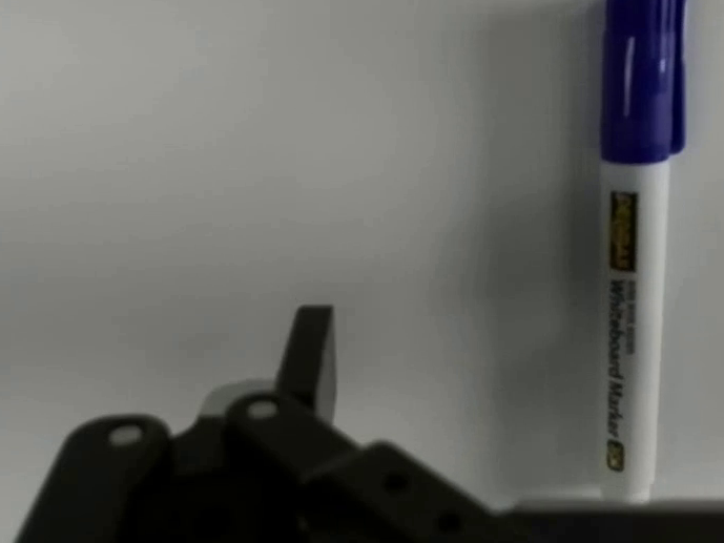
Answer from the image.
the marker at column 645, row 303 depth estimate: 7 inches
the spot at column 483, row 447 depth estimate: 8 inches
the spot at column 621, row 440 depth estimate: 8 inches
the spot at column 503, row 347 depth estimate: 8 inches
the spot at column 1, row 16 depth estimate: 7 inches
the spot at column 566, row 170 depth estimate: 7 inches
